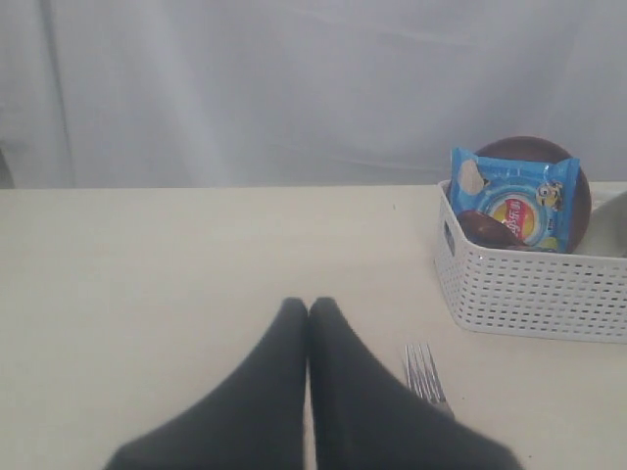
how far between the spot at pixel (x=294, y=146) and the spot at pixel (x=354, y=265)
Options: 825 mm | 379 mm
=> 379 mm
I need to know if the spot at pixel (x=44, y=174) is closer than 2000 mm to the camera.
Options: Yes | No
=> Yes
Quick check: how far is the spot at pixel (x=370, y=393) from the spot at pixel (x=44, y=174)?
Options: 231 mm | 879 mm | 450 mm | 118 mm
=> 879 mm
What distance is there between the spot at pixel (x=152, y=79) and the spot at pixel (x=479, y=285)?
Options: 616 mm | 1232 mm
=> 616 mm
